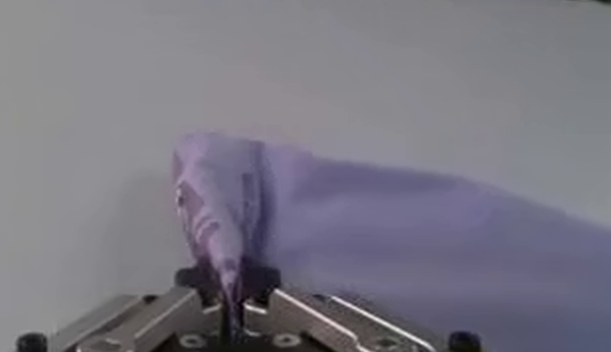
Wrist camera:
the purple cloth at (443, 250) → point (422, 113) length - 13cm
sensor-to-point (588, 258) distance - 30cm
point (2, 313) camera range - 22cm
